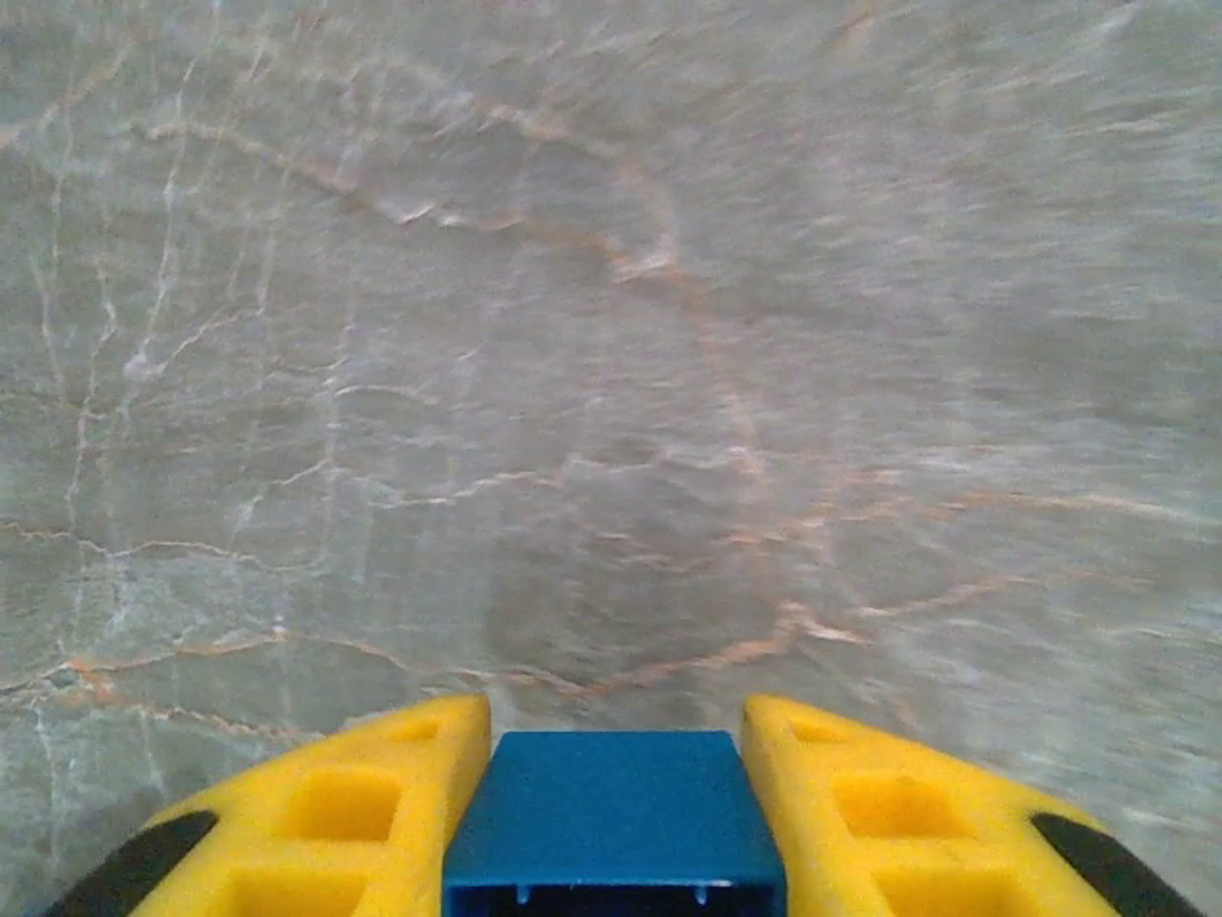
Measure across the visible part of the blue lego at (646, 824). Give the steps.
Physical span: about 3.1 cm
Opposite edges: (461, 824), (766, 824)
Span in pixels = 766 - 461 = 305 px
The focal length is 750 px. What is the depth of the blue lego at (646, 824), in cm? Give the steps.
Depth = focal length * physical span / span in pixels = 750 * 3.1 / 305 = 7.6 cm
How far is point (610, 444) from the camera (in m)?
0.130
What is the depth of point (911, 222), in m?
0.131
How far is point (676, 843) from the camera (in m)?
0.071
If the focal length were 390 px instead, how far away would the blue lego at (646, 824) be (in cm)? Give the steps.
Depth = focal length * physical span / span in pixels = 390 * 3.1 / 305 = 4.0 cm
